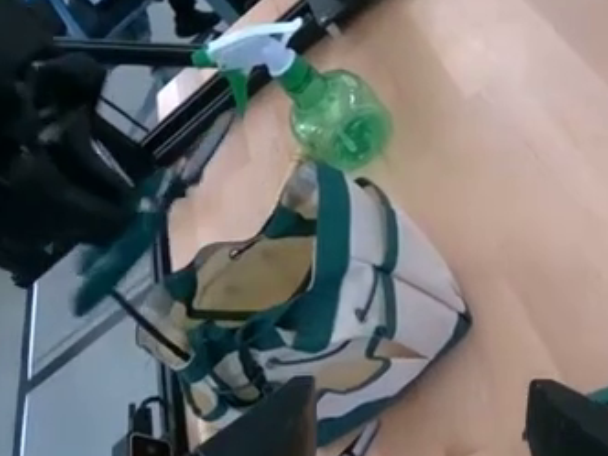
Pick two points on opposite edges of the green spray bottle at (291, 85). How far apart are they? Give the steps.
True size ≈ 16.6 cm
Endpoints: (233, 31), (370, 160)
Apparent size = √((370 - 233)² + (160 - 31)²) = 188 px
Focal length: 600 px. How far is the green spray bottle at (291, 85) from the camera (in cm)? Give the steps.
Distance = focal length · true size / apparent size = 600 · 16.6 / 188 = 53.0 cm
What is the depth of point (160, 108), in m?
0.85
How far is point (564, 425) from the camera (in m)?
0.09
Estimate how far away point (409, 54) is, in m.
0.60
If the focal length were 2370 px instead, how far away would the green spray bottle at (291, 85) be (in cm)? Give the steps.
Distance = focal length · true size / apparent size = 2370 · 16.6 / 188 = 209.3 cm
